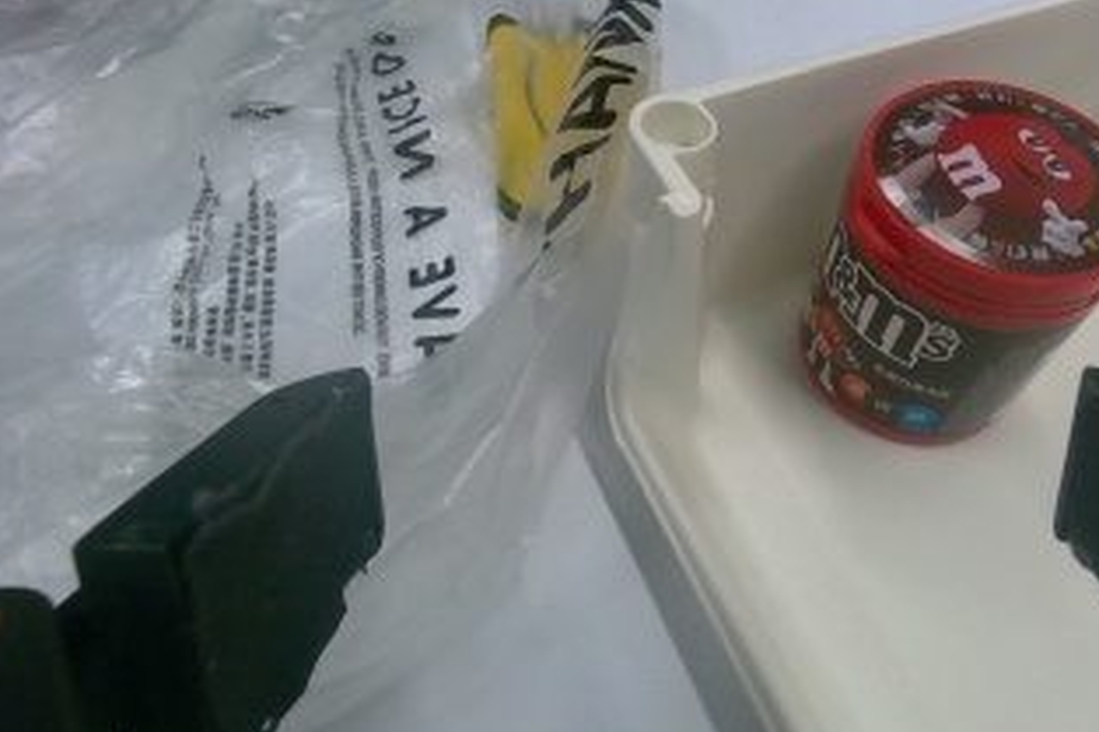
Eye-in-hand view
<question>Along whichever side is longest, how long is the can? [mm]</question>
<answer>91 mm</answer>
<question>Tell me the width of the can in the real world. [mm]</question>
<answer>60 mm</answer>
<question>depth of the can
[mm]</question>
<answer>157 mm</answer>
